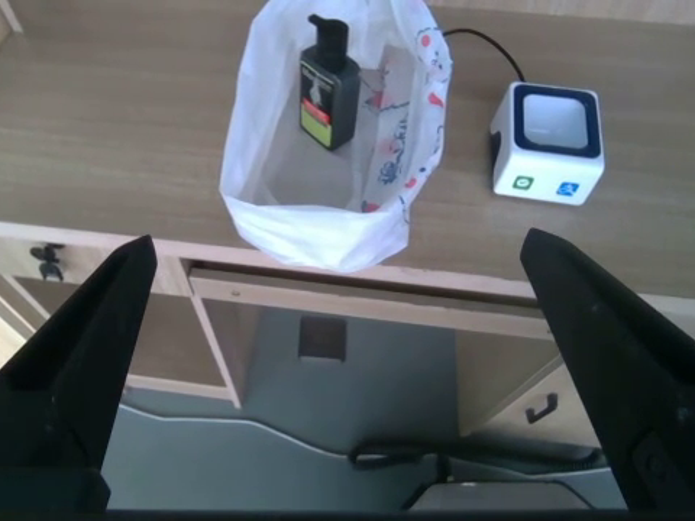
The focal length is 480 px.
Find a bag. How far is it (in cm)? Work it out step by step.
Position in the image: (314, 238)
Opposite edges: (231, 113), (442, 145)
Size in the image = sqrt((442 - 231)^2 + (145 - 113)^2) = 213 px
True size: about 18.3 cm
Depth = focal length * true size / size in the image = 480 * 18.3 / 213 = 41.2 cm
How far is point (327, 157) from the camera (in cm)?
51.3
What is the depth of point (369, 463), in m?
0.99
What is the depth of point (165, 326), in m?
1.02
